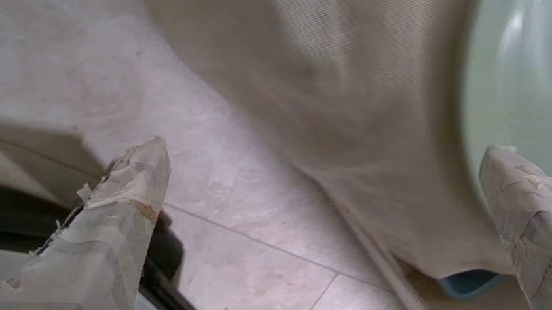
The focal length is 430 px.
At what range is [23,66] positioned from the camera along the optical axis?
566mm

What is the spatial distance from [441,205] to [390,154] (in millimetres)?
42

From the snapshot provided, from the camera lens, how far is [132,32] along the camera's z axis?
0.58 metres

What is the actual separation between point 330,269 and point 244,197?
24.8 centimetres

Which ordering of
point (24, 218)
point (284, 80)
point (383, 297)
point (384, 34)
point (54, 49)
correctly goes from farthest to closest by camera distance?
1. point (383, 297)
2. point (54, 49)
3. point (24, 218)
4. point (284, 80)
5. point (384, 34)

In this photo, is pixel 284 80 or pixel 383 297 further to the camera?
pixel 383 297

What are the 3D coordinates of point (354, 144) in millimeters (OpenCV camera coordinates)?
(38, -5, 206)

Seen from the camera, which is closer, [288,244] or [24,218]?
[24,218]

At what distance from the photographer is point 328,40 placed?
176mm

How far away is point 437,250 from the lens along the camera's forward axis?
237mm

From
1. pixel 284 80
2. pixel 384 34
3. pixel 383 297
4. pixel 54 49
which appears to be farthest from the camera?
pixel 383 297

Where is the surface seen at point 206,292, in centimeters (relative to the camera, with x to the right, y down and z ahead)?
(-12.9, 25.7, 78.5)

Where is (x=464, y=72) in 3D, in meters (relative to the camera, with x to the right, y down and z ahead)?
(0.076, -0.033, 0.170)

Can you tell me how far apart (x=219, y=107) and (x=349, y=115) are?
1.553 ft

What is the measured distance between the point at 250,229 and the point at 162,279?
0.848 ft

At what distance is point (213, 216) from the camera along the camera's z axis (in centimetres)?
72.3

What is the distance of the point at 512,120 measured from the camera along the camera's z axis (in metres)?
0.19

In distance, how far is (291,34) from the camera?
0.18m

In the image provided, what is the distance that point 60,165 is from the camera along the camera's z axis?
626 mm

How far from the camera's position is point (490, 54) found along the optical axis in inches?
6.84

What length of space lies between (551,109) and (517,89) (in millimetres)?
24

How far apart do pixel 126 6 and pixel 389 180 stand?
1.579 ft

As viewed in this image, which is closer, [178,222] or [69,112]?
[69,112]
